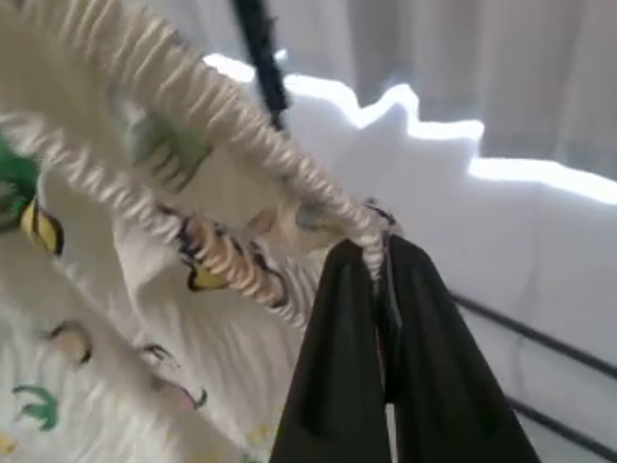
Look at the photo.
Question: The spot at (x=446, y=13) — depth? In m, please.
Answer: 1.306

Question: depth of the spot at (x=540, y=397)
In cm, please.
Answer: 102.5

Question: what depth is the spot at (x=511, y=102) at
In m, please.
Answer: 1.350

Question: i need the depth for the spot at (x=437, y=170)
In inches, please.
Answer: 53.6

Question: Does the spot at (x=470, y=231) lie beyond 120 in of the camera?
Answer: no

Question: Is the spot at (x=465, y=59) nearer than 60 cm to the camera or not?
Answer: no

